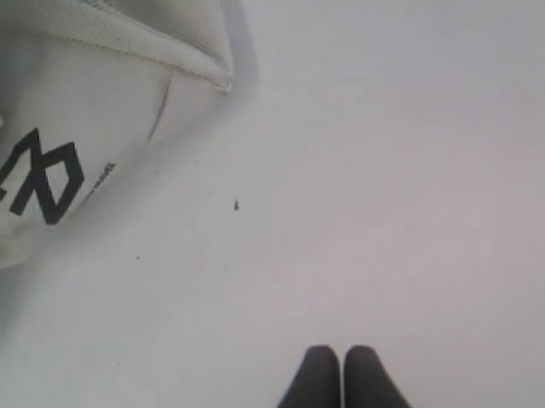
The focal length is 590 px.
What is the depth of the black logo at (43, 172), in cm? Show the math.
True size ≈ 3.3 cm
Endpoints: (18, 215), (60, 145)
Size in the image = √((60 − 18)² + (215 − 145)²) = 82 px
Distance from the camera = focal length × true size / size in the image = 590 × 3.3 / 82 = 23.7 cm
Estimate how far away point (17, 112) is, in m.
0.248
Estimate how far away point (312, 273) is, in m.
0.290
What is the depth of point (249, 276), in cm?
29.0
